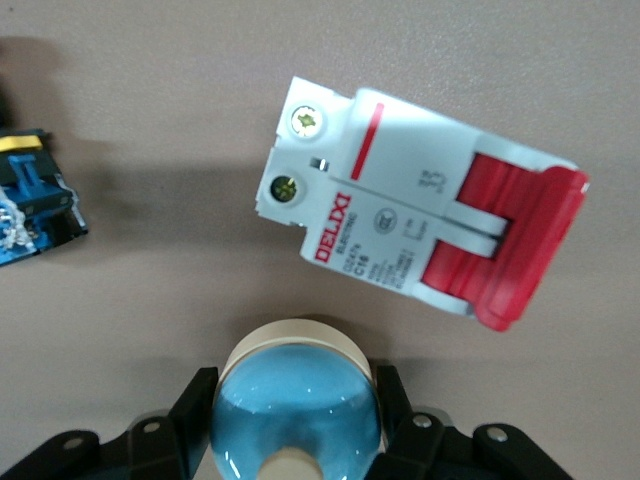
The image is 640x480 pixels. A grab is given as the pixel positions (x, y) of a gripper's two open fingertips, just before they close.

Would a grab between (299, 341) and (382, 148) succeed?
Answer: No

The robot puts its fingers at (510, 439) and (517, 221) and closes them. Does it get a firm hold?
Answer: No

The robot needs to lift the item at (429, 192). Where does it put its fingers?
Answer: [[372, 298], [461, 79]]

